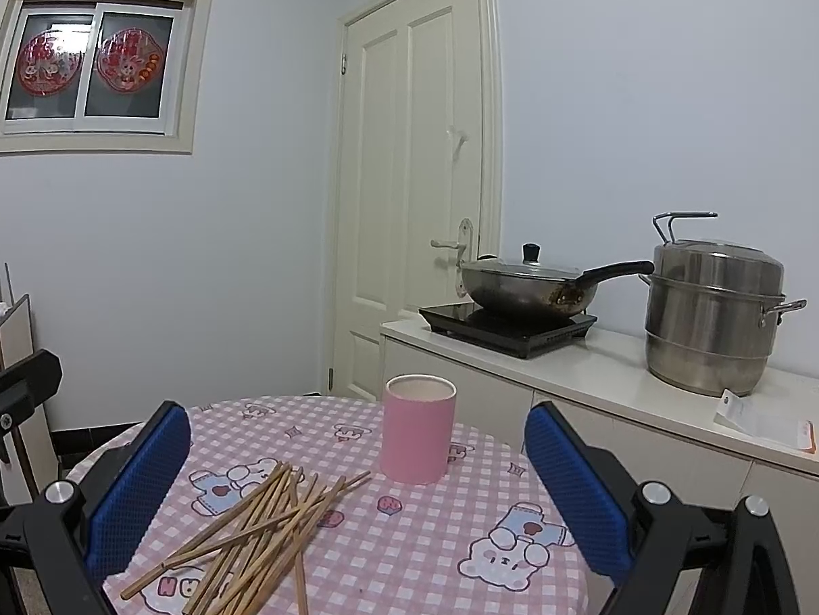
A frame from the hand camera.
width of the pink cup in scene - 7.7 cm
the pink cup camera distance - 41.8 cm
